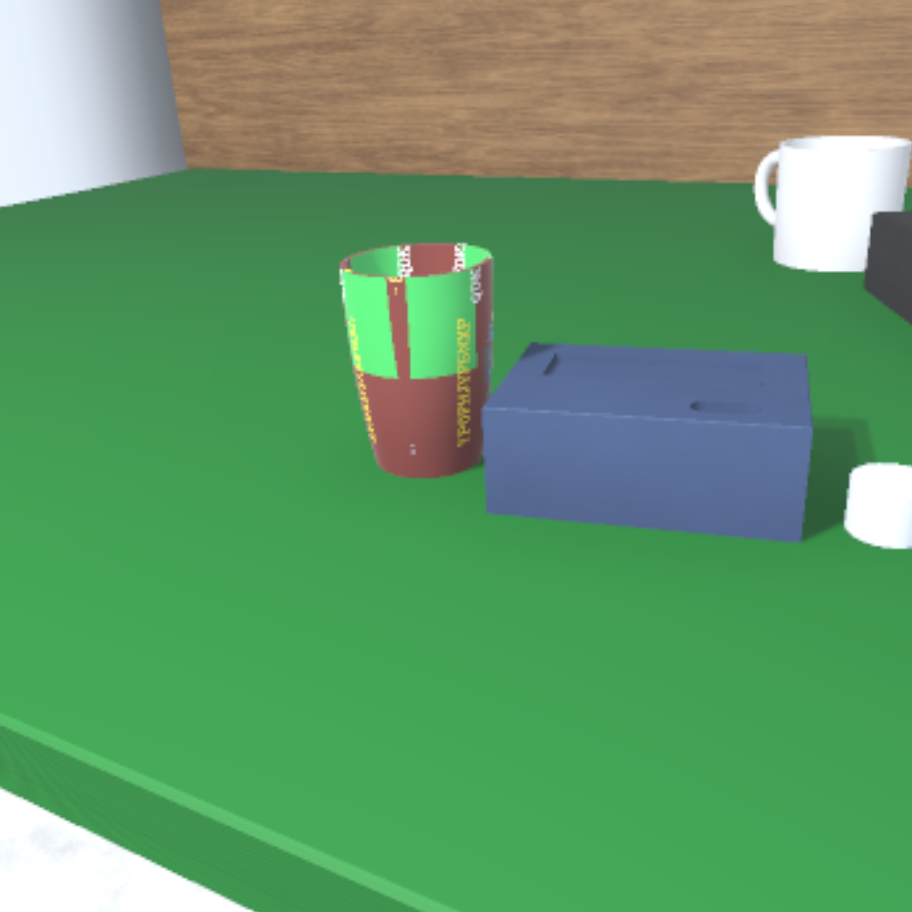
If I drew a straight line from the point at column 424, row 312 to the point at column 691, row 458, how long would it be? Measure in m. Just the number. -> 0.11
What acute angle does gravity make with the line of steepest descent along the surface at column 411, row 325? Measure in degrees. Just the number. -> 2
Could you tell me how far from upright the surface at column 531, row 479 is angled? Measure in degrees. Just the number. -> 0
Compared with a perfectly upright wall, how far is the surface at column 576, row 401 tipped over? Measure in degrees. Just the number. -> 89
